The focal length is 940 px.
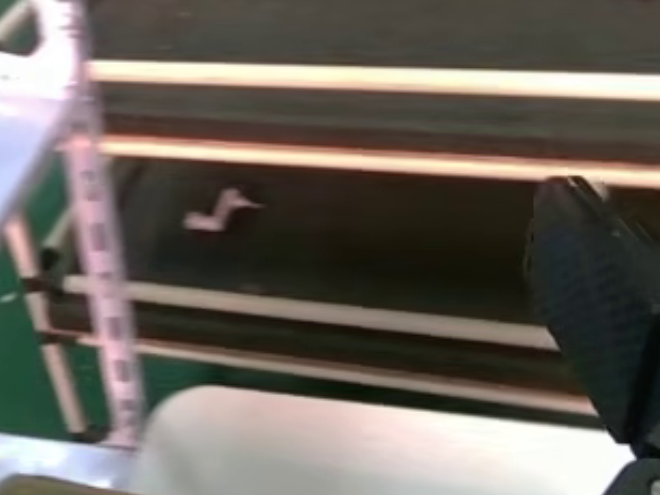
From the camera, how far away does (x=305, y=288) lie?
1432mm

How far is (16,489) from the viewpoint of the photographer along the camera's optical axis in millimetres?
677

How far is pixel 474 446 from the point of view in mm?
789

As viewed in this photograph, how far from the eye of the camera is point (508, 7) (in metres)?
1.28

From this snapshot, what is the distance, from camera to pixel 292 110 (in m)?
1.11

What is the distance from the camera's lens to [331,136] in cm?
111.5

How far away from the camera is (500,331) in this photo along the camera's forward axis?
1.35 meters

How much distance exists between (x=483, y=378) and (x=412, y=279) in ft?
0.58

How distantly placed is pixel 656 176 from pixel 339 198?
61.9 centimetres

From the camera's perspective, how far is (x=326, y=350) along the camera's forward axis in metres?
1.41

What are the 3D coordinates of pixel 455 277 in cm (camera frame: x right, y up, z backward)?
(17.9, -4.1, -144.9)

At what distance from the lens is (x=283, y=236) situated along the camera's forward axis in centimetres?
151.6

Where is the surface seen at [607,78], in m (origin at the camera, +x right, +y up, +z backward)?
(0.290, 0.183, -1.041)

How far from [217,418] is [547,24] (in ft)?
2.33

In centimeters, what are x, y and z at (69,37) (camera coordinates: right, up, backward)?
(-16.6, 13.4, -57.0)
